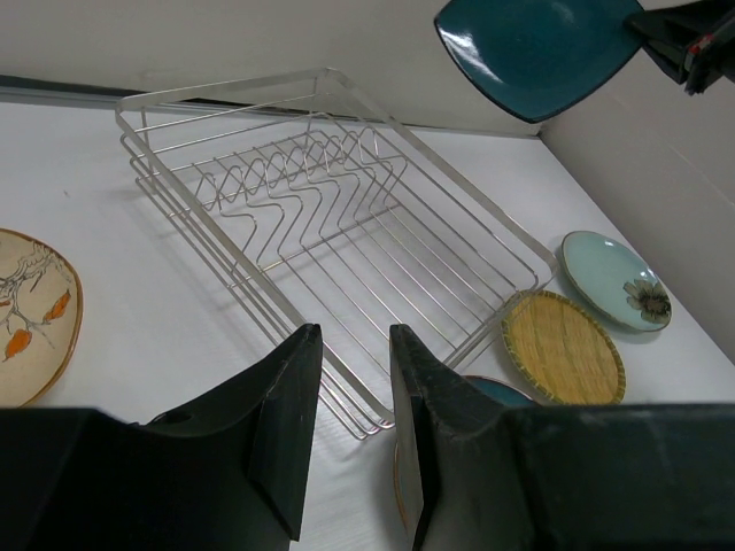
does pixel <689, 28> exceed 71 centimeters in distance from the camera
[1] Yes
[2] No
Answer: 2
For this image, determine the depth of pixel <227, 145>.
[1] 60.7 centimeters
[2] 111.2 centimeters
Answer: 1
Under 30 centimeters from the camera, pixel <83, 90>?
[1] Yes
[2] No
Answer: 2
